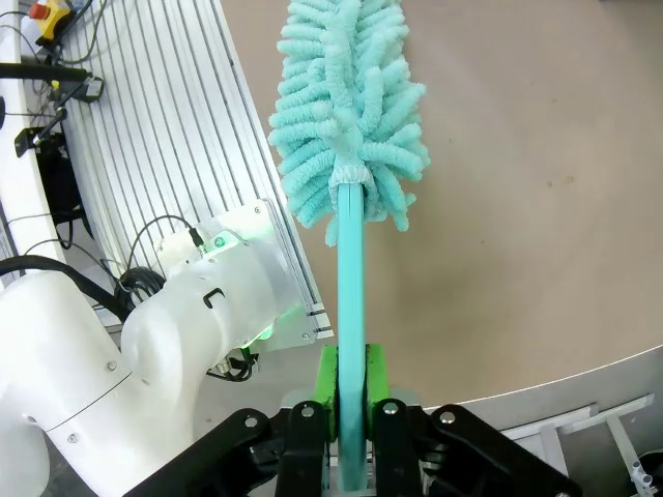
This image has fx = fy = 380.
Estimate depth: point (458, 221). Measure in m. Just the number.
0.348

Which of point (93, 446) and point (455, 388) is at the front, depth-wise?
point (93, 446)

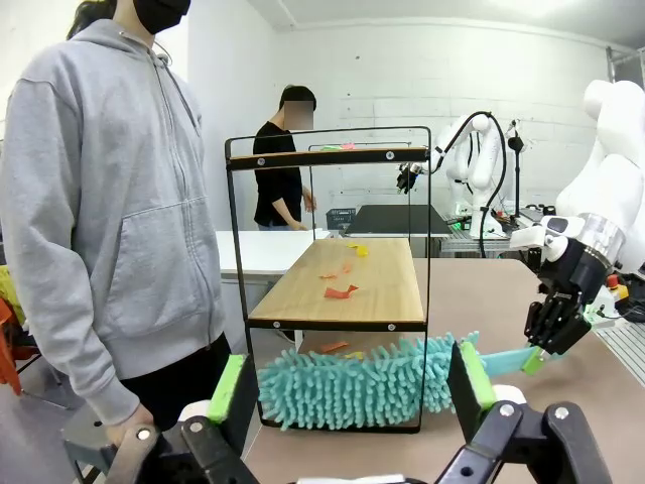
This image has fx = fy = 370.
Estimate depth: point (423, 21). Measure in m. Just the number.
3.128

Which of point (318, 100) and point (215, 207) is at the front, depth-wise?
point (215, 207)

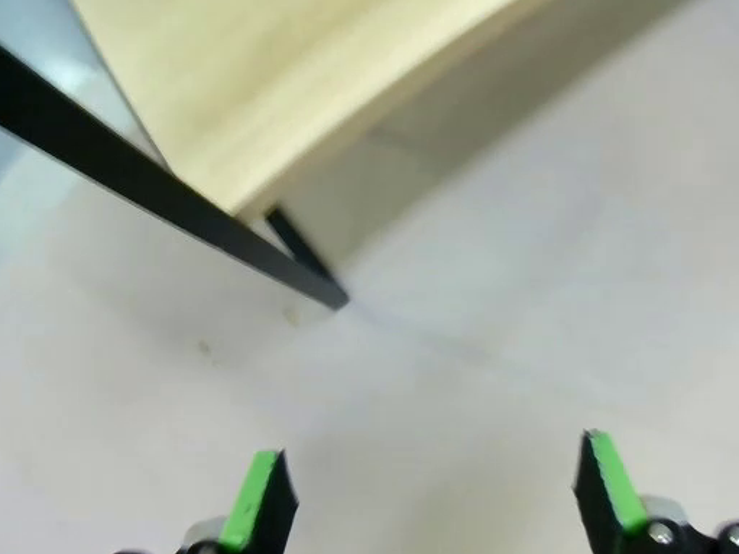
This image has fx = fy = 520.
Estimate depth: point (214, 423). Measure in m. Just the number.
0.303

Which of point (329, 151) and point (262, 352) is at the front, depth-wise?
point (329, 151)

